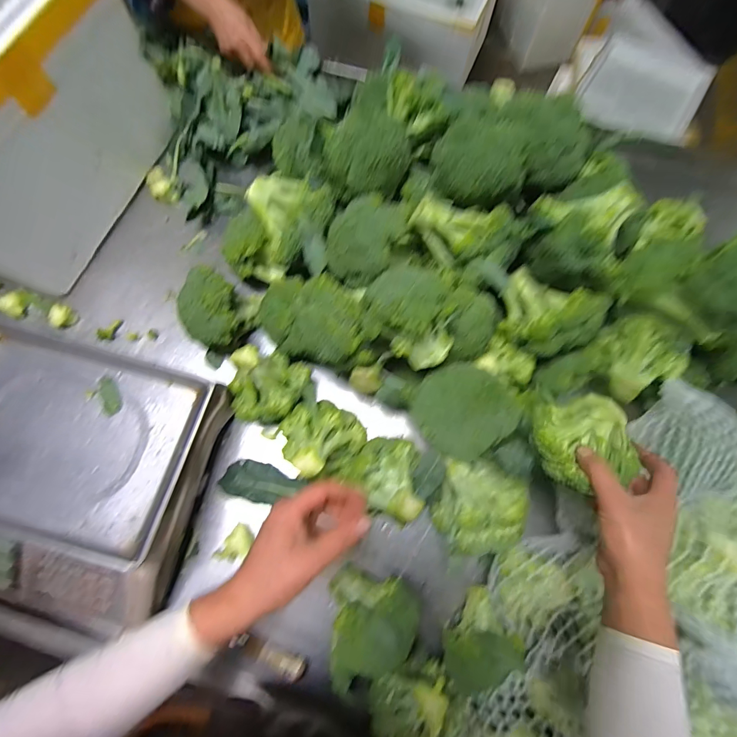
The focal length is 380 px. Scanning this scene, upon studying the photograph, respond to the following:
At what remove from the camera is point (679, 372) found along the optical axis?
516mm

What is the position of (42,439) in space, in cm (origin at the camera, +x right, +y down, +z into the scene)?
(-42.6, 9.3, 49.2)

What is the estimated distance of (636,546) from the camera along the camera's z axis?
324 mm

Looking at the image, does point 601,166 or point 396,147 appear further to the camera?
point 601,166

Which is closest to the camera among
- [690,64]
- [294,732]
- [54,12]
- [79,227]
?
[294,732]

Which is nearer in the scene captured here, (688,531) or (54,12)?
(688,531)

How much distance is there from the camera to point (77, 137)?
0.574m

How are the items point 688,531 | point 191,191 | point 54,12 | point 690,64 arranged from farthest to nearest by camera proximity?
point 690,64 > point 191,191 > point 54,12 > point 688,531

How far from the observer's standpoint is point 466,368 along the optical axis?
0.484m

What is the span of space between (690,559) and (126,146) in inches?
39.41

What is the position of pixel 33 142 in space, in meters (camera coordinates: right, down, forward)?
(-0.465, -0.314, 0.523)

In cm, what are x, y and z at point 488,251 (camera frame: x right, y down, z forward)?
(15.7, -15.3, 49.2)

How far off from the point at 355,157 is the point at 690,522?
0.591 m

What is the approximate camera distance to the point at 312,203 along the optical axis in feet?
1.727

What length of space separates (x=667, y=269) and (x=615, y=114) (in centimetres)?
140.9

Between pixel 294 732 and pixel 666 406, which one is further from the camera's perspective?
pixel 666 406

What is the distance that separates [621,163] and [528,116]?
19.9 centimetres

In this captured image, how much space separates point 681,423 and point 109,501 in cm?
73.2

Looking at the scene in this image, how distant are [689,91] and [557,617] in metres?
1.980

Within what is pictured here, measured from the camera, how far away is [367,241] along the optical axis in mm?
477

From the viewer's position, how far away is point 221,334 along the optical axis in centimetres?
56.6

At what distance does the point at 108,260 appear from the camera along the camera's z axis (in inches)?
26.85

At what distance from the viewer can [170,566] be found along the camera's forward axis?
50.3 centimetres
